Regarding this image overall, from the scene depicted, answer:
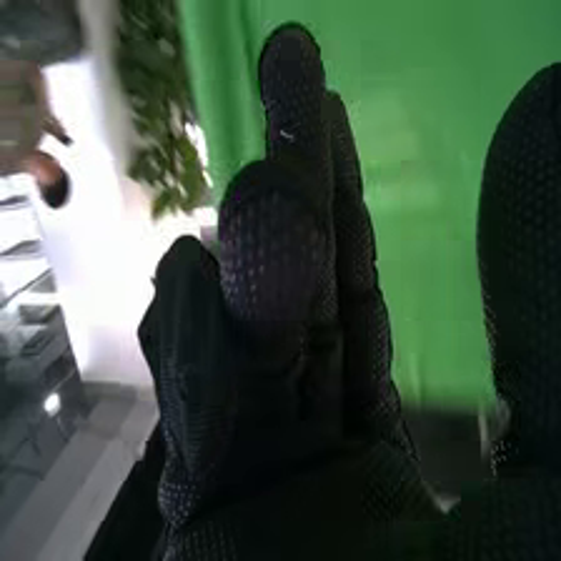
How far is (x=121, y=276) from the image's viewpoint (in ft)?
8.791

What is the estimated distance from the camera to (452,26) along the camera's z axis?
87.8 centimetres

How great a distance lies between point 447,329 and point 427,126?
45.2cm

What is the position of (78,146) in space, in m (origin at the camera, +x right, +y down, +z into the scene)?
(-1.789, -0.650, 2.456)

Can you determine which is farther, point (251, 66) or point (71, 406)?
point (71, 406)

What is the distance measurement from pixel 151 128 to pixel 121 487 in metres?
1.783

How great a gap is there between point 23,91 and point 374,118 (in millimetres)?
2237

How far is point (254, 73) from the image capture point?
3.777 feet

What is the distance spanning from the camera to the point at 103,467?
8.275 ft

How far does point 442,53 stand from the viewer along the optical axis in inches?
35.65

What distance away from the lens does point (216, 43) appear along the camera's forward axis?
112.3 centimetres

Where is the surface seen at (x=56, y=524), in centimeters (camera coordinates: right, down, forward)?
(-187.1, 114.5, 231.5)

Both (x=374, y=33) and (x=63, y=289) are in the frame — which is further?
(x=63, y=289)

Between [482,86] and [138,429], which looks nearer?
[482,86]

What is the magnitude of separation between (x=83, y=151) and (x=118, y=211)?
1.307 feet

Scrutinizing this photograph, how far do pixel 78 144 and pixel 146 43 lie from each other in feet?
2.548

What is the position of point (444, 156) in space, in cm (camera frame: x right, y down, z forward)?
(55.6, -23.6, 96.7)

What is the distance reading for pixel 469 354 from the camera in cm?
108.4

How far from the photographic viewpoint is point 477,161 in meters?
0.929

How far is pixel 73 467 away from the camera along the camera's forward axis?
2622mm

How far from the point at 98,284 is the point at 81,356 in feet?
2.021
